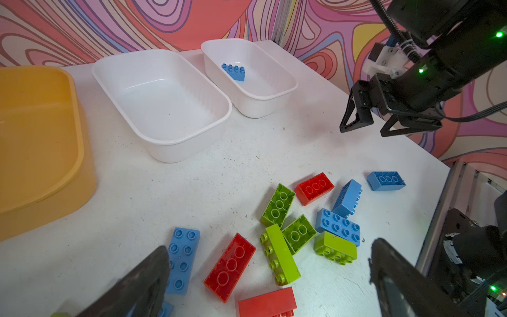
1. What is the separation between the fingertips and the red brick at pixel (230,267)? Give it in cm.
about 14.7 centimeters
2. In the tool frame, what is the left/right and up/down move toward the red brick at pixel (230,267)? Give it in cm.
2.8 centimeters to the left; 12.4 centimeters down
